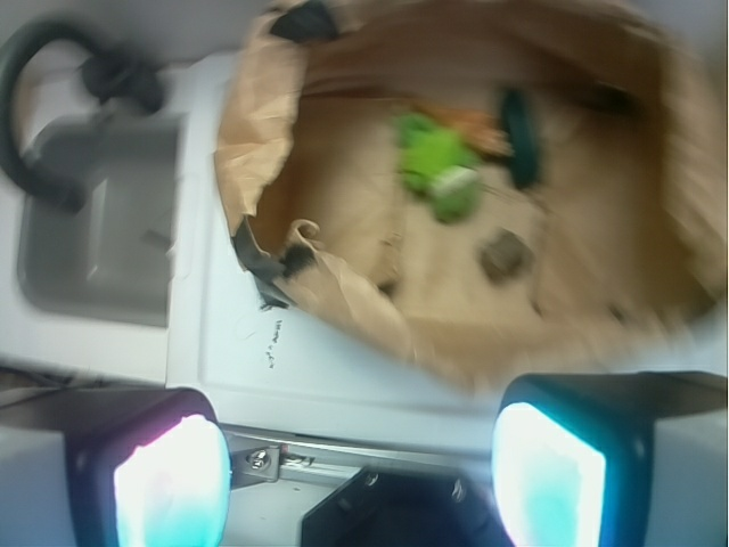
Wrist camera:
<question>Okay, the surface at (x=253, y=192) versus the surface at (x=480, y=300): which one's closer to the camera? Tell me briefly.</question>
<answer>The surface at (x=253, y=192).</answer>
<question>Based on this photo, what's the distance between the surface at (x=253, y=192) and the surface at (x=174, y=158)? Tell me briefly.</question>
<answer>~18.0 centimetres</answer>
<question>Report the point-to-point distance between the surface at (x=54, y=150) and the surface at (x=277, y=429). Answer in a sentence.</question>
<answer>It comes to 31.4 centimetres.</answer>
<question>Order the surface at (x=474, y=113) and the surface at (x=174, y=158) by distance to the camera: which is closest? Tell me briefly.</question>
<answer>The surface at (x=474, y=113), it seems.</answer>
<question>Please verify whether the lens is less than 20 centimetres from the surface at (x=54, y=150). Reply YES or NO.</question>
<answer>NO</answer>
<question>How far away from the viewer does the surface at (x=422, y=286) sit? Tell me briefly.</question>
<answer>Close to 26.8 centimetres.</answer>
